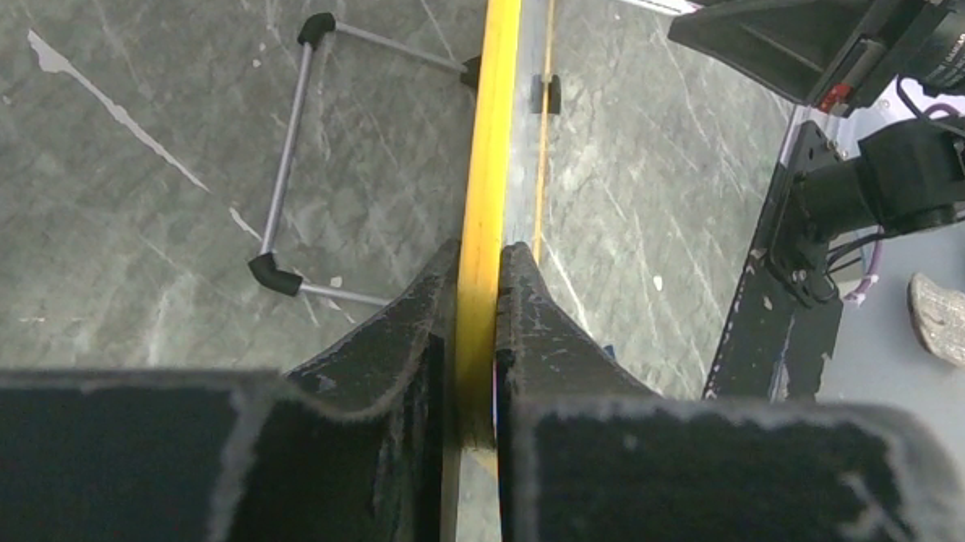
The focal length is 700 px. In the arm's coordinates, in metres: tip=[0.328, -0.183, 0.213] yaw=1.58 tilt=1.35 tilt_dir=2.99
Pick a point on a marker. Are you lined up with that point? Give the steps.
Marker: pixel (656, 0)
Going straight down, the gripper lands at: (216, 364)
Error right in the picture: about 0.157 m
Error up in the picture: about 0.186 m
Picture right, in the arm's axes = (cos(yaw), sin(yaw)) = (cos(1.58), sin(1.58)) = (-0.009, 1.000)
Picture up, in the arm's axes = (-sin(yaw), cos(yaw)) = (-1.000, -0.009)
Move = error right * picture right + error up * picture up = 0.157 * (-0.009, 1.000) + 0.186 * (-1.000, -0.009) = (-0.187, 0.155) m
Goal = tip + move = (0.328, -0.183) + (-0.187, 0.155) = (0.141, -0.028) m
Distance to move = sqrt((-0.187)^2 + 0.155^2) = 0.243 m
Lined up (within 0.02 m)? 0.243 >= 0.02, so no
